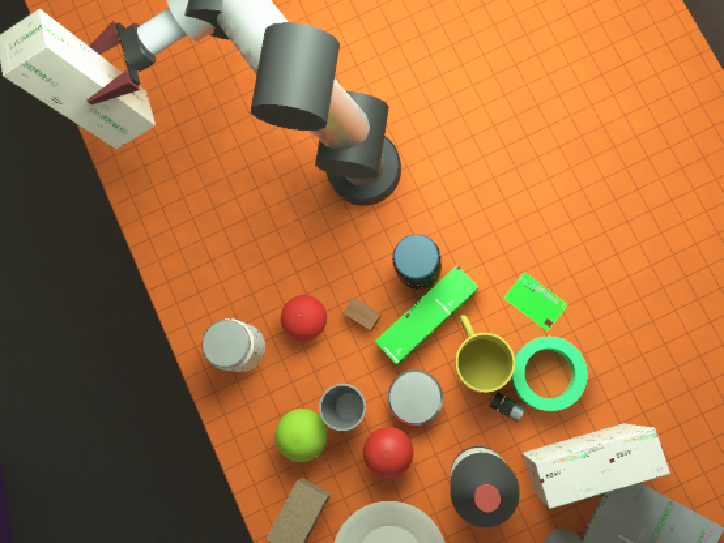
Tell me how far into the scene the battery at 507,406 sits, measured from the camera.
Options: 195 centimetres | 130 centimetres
130 centimetres
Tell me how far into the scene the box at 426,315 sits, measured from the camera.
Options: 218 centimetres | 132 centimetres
132 centimetres
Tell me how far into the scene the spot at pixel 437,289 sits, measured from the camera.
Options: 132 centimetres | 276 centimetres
132 centimetres
